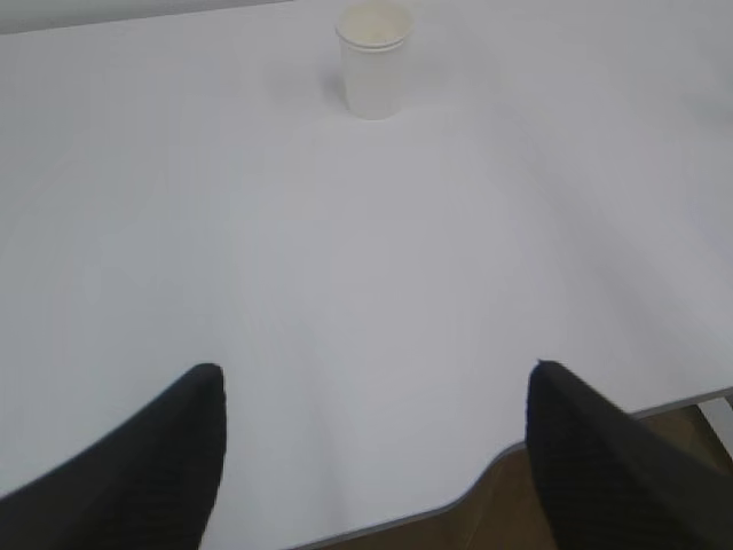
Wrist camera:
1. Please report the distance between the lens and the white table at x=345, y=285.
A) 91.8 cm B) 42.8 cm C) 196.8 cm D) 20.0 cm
B) 42.8 cm
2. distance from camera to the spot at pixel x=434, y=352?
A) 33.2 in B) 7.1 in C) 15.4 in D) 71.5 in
C) 15.4 in
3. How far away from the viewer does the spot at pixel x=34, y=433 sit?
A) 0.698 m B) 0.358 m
B) 0.358 m
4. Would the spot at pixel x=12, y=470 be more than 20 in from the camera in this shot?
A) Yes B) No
B) No
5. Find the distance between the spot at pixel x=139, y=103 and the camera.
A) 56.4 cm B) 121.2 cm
A) 56.4 cm
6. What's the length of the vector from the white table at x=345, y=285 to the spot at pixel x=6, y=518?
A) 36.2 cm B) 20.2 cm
A) 36.2 cm
